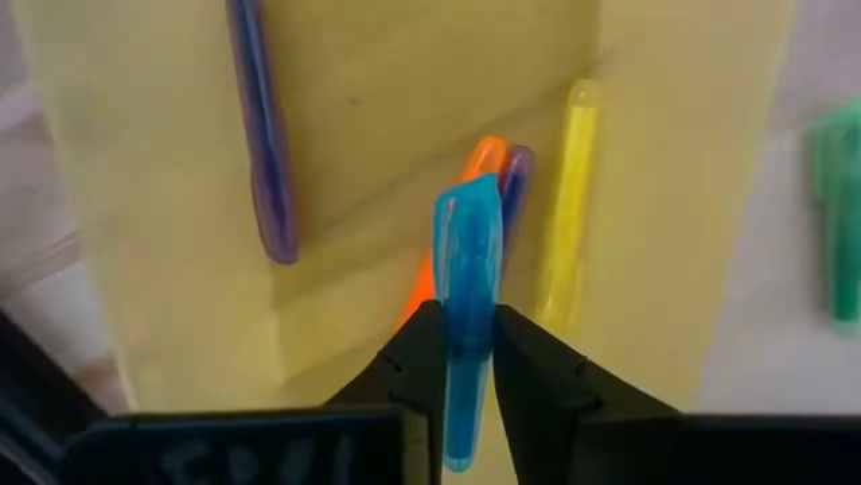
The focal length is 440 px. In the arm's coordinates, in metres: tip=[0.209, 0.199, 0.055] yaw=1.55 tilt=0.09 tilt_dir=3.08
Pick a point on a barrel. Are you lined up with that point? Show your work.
Barrel: pixel (466, 317)
Going straight down, the gripper lands at: (474, 322)
Offset right in the image ~ -0.003 m
Offset up in the image ~ 0.006 m
Image right, in the arm's axes = (cos(yaw), sin(yaw)) = (cos(1.55), sin(1.55)) = (0.021, 1.000)
Image up, in the arm's axes = (-sin(yaw), cos(yaw)) = (-1.000, 0.021)
Move = offset right * image right + offset up * image up = -0.003 * (0.021, 1.000) + 0.006 * (-1.000, 0.021) = (-0.006, -0.003) m
Goal = tip + move = (0.209, 0.199) + (-0.006, -0.003) = (0.203, 0.196) m
Distance to move = sqrt((-0.006)**2 + (-0.003)**2) = 0.007 m
Lined up (within 0.02 m)? 0.007 < 0.02, so yes
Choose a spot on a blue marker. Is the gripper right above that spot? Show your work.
Blue marker: pixel (468, 256)
Going straight down, the gripper lands at: (474, 322)
Offset right in the image ~ -0.002 m
Offset up in the image ~ 0.019 m
Image right, in the arm's axes = (cos(yaw), sin(yaw)) = (cos(1.55), sin(1.55)) = (0.021, 1.000)
Image up, in the arm's axes = (-sin(yaw), cos(yaw)) = (-1.000, 0.021)
Move = offset right * image right + offset up * image up = -0.002 * (0.021, 1.000) + 0.019 * (-1.000, 0.021) = (-0.019, -0.002) m
Goal = tip + move = (0.209, 0.199) + (-0.019, -0.002) = (0.190, 0.197) m
Distance to move = sqrt((-0.019)**2 + (-0.002)**2) = 0.019 m
Lined up (within 0.02 m)? 0.019 < 0.02, so yes
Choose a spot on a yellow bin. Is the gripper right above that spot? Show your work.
Yellow bin: pixel (363, 148)
Going straight down, the gripper lands at: (474, 322)
Offset right in the image ~ -0.033 m
Offset up in the image ~ 0.041 m
Image right, in the arm's axes = (cos(yaw), sin(yaw)) = (cos(1.55), sin(1.55)) = (0.021, 1.000)
Image up, in the arm's axes = (-sin(yaw), cos(yaw)) = (-1.000, 0.021)
Move = offset right * image right + offset up * image up = -0.033 * (0.021, 1.000) + 0.041 * (-1.000, 0.021) = (-0.042, -0.032) m
Goal = tip + move = (0.209, 0.199) + (-0.042, -0.032) = (0.167, 0.167) m
Distance to move = sqrt((-0.042)**2 + (-0.032)**2) = 0.053 m
Lined up (within 0.02 m)? 0.053 >= 0.02, so no
